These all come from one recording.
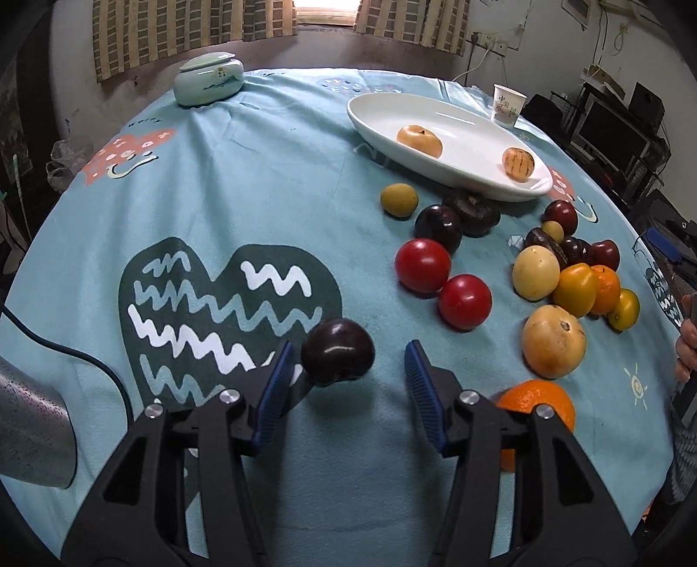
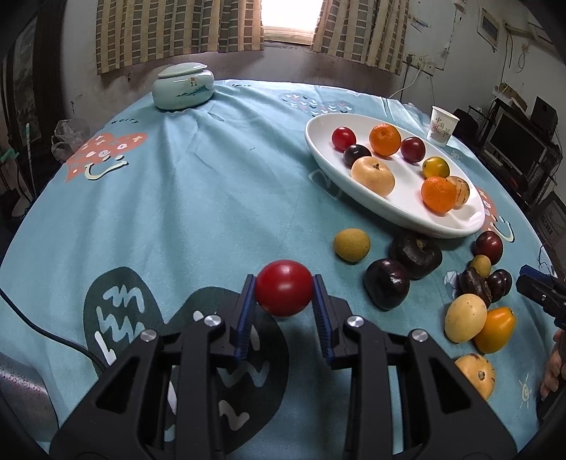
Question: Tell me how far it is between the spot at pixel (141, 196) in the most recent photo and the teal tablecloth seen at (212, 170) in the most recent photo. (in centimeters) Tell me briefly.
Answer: It's about 7.9 centimetres.

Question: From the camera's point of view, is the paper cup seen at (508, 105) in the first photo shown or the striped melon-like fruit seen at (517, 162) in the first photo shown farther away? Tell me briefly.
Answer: The paper cup is the farther one.

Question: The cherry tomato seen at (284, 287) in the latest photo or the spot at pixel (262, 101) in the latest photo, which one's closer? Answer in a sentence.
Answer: It looks like the cherry tomato seen at (284, 287) in the latest photo is nearer.

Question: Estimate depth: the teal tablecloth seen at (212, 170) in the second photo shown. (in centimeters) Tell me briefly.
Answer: Somewhere near 21.6 centimetres.

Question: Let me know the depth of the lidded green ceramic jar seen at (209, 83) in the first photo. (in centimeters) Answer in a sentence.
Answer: The lidded green ceramic jar seen at (209, 83) in the first photo sits about 31.7 centimetres away.

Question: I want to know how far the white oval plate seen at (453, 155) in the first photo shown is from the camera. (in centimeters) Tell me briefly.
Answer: It's roughly 26.8 centimetres from the lens.

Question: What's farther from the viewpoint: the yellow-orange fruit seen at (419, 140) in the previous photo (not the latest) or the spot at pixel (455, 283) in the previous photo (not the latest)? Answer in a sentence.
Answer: The yellow-orange fruit seen at (419, 140) in the previous photo (not the latest) lies farther out.

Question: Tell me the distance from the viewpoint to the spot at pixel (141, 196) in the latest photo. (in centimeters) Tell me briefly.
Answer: Close to 17.8 centimetres.

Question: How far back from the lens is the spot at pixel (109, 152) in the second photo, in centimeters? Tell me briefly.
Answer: Looks like 23.0 centimetres.

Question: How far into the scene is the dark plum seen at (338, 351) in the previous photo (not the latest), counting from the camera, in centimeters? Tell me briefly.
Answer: Around 10.0 centimetres.

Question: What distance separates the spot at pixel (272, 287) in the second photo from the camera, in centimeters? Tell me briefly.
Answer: It's roughly 10.4 centimetres from the lens.

